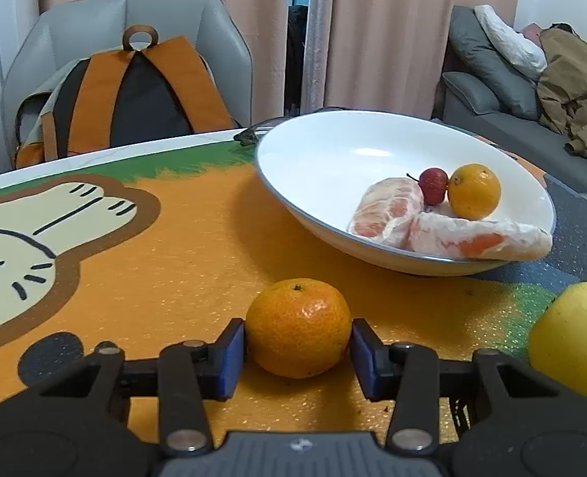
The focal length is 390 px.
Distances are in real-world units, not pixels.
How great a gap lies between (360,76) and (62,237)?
161.5cm

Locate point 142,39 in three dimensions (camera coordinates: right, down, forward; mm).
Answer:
(-255, -335, 551)

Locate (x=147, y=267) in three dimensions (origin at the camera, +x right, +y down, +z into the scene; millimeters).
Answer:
(-82, 16, 206)

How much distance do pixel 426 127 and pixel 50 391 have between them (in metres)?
0.329

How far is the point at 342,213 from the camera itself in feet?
0.808

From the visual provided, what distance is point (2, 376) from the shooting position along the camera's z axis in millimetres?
135

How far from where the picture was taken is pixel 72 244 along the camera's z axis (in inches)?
8.53

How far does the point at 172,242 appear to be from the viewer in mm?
226

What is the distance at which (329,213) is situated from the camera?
0.245 m

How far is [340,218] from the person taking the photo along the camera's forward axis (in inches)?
9.58

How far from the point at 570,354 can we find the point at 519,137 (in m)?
1.692

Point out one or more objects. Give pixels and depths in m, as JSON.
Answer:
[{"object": "orange backpack", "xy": [133, 93], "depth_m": 0.530}, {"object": "mandarin", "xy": [299, 328], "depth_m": 0.135}, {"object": "small red fruit", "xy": [434, 183], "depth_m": 0.254}, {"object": "sofa", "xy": [537, 119], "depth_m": 1.599}, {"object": "white bowl", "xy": [320, 160], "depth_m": 0.283}]

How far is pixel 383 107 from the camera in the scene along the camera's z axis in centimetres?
175.8

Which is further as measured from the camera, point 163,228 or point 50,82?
point 50,82

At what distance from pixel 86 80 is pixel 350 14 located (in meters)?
1.237

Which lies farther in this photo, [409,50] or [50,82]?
[409,50]

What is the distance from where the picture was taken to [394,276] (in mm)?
214

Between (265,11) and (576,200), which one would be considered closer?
(576,200)
